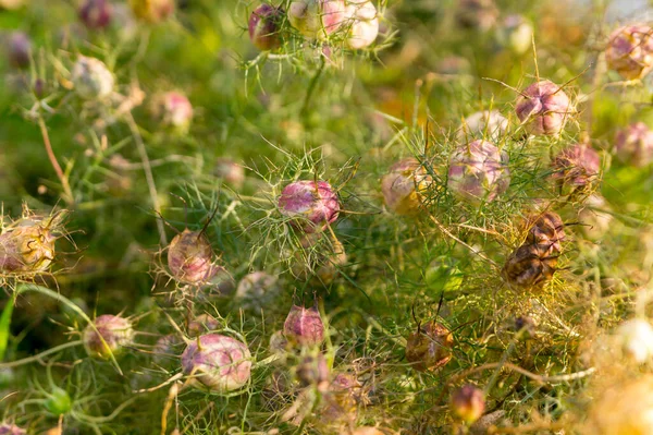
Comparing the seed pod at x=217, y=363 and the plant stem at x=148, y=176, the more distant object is the plant stem.
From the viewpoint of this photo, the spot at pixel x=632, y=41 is 387 millimetres away.
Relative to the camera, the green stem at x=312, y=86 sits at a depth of 415 millimetres.
